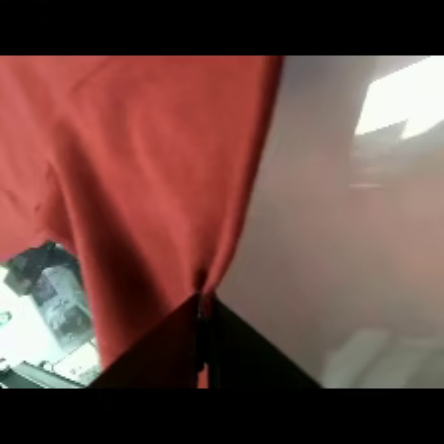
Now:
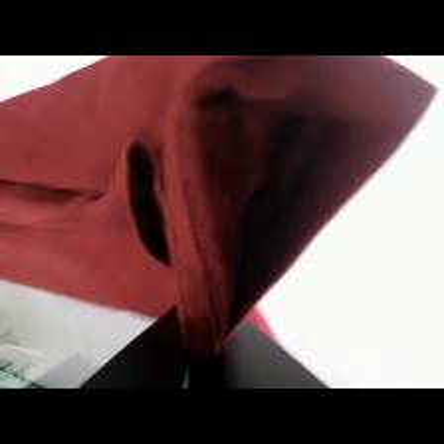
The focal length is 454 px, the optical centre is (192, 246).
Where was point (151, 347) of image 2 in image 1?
on the gripper
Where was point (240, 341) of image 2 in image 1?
on the gripper
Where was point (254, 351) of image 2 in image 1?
on the gripper
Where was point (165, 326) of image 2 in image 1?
on the gripper
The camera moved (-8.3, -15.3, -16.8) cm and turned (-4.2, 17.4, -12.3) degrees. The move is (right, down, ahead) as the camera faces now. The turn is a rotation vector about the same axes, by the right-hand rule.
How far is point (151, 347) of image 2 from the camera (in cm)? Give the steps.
Match in image 1: it moves with the camera, so can't triangulate
Estimated depth ≈ 14.0 cm
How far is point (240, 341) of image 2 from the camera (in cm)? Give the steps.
Match in image 1: it moves with the camera, so can't triangulate
Estimated depth ≈ 15.6 cm
